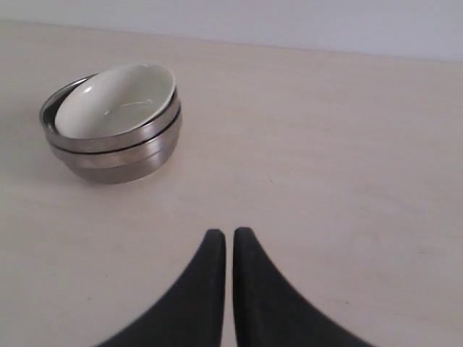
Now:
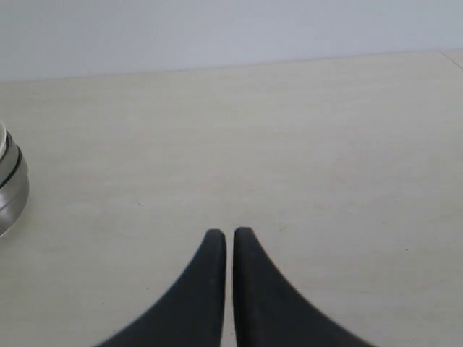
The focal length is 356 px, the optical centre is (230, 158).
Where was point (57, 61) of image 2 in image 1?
[214, 26]
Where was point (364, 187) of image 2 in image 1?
out of view
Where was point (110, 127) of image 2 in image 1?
[252, 99]
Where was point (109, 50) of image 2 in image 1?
[265, 23]
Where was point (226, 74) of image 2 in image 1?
[379, 68]
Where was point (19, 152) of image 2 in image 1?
[179, 105]
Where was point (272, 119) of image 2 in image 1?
[428, 128]
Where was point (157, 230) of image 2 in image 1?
[285, 211]
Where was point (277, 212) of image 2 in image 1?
[420, 232]
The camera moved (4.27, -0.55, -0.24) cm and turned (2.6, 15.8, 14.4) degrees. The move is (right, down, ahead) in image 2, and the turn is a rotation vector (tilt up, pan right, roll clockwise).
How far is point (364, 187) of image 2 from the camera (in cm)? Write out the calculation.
Same point in image 1: out of view, so can't triangulate
Estimated depth ≈ 38.1 cm
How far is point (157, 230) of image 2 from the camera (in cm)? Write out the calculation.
Same point in image 1: (285, 211)
Lens distortion: small
Without the rotation = (285, 211) rotated by (-2.6, -15.8, -14.4) degrees = (201, 224)
Parallax in x = 201 - 157 = 44 px
Pixels from centre = 201 - 230 = -29 px
Depth = (focal length * move right - pixels from centre * move ahead) / parallax = (356 * 4.27 - (-29) * (-0.24)) / 44 = (1520.12 - 6.96) / 44 = 1513.16 / 44 = 34.4 cm
